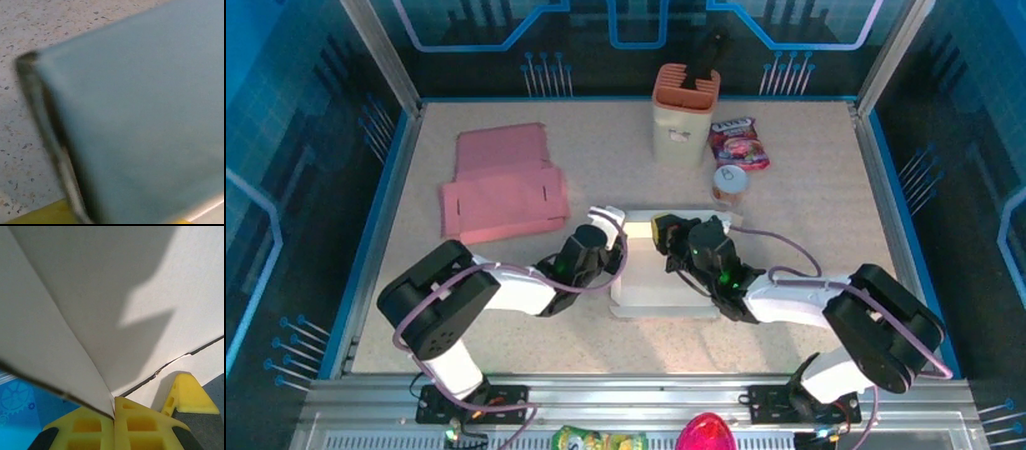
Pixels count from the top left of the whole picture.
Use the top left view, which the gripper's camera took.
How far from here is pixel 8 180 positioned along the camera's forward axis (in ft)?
0.511

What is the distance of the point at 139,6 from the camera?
257 mm

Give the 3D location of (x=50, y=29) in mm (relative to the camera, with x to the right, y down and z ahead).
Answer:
(-53, -72, 233)

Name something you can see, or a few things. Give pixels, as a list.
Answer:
- grey-shaded panel [187, 122]

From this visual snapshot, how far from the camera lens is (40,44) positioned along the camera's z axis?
222mm

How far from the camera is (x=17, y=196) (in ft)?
0.495

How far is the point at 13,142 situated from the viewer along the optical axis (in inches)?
6.68

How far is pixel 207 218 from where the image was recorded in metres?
0.150

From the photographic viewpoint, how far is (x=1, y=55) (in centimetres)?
21.3

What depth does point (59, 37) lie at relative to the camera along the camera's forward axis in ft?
0.747

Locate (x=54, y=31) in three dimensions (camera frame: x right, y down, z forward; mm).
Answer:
(-50, -69, 232)
